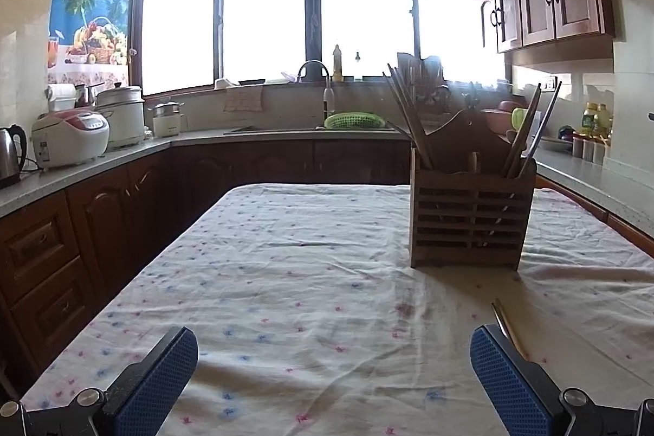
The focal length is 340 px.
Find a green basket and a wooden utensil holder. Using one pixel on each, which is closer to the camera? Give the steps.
Green basket: at (342, 121), depth ~ 149.4 cm
Wooden utensil holder: at (465, 219), depth ~ 35.7 cm
Compare the depths: 35.7 < 149.4
Closer to the camera: wooden utensil holder
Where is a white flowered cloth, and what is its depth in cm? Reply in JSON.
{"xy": [333, 431], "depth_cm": 18.2}
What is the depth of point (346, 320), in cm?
29.3
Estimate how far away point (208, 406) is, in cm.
19.6
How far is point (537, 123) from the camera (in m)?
1.265
